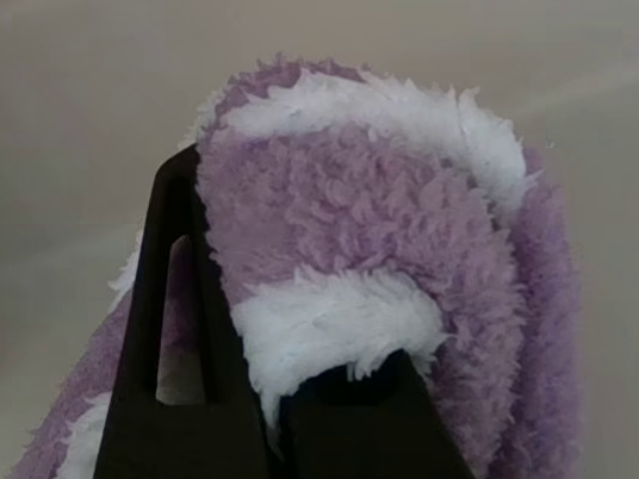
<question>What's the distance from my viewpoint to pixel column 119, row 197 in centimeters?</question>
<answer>22.9</answer>
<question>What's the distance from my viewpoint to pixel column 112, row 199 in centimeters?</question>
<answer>22.8</answer>
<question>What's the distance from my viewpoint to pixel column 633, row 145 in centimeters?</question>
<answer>20.3</answer>
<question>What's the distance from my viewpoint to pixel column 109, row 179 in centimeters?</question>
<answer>22.4</answer>
